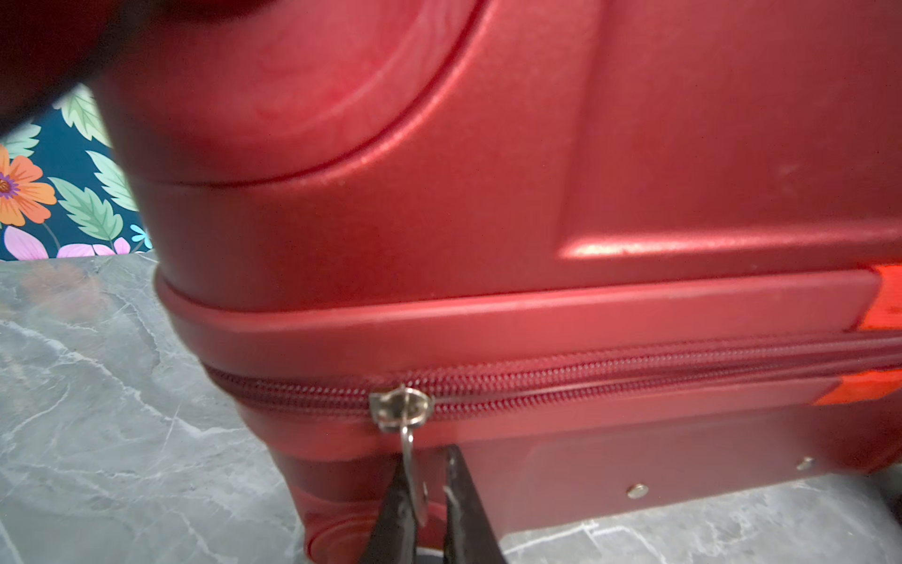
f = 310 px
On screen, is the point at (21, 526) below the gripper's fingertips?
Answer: yes
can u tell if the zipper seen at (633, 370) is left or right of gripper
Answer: right
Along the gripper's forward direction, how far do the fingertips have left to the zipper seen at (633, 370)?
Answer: roughly 0.7cm
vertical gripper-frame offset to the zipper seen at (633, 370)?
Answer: up 2.8cm
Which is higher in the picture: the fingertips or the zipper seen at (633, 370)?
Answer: the zipper seen at (633, 370)
